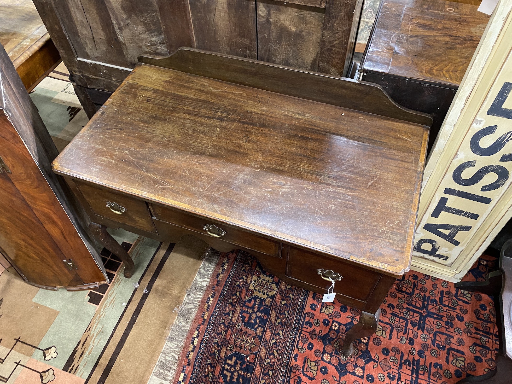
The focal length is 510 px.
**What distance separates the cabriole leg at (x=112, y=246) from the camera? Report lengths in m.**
1.93

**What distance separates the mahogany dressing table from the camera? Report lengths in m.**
1.54

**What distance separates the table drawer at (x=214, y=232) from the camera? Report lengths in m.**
1.57

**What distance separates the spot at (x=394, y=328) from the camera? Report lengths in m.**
2.00

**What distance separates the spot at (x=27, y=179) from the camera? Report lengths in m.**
1.67

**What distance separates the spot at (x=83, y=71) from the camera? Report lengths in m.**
2.08

